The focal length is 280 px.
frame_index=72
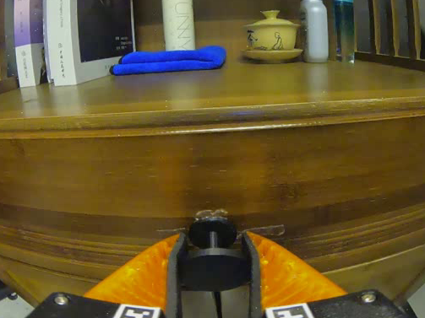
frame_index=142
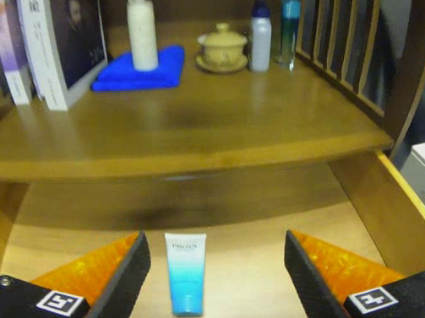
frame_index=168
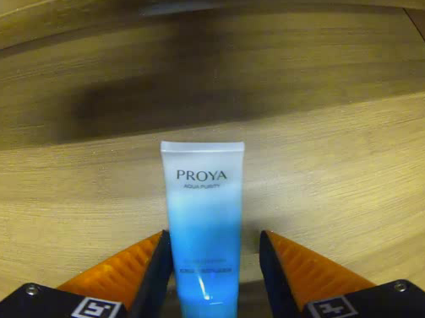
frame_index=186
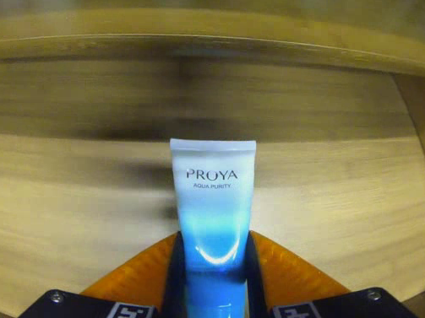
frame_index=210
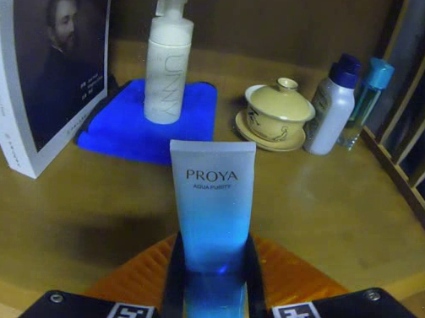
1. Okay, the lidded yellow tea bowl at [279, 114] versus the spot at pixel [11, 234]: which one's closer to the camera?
The spot at pixel [11, 234]
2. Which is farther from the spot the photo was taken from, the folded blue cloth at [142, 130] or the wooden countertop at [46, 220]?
The folded blue cloth
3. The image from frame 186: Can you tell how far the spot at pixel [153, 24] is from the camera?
~115 millimeters
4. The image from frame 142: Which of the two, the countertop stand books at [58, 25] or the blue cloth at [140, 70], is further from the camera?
The blue cloth
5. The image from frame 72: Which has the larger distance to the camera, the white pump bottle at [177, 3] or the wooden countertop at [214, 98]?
The white pump bottle
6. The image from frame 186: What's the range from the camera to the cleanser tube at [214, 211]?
~122 millimeters
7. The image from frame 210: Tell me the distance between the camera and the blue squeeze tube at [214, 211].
~124 millimeters
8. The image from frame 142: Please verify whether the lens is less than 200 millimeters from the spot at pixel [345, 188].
No
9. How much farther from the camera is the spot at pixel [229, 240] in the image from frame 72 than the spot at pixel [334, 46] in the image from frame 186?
29 millimeters
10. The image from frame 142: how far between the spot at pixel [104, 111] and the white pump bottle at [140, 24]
~168 millimeters
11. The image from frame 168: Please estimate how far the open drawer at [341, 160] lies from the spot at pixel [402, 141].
~54 millimeters
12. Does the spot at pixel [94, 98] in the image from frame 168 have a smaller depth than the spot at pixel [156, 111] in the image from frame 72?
No
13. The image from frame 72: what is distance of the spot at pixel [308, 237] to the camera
~166 millimeters
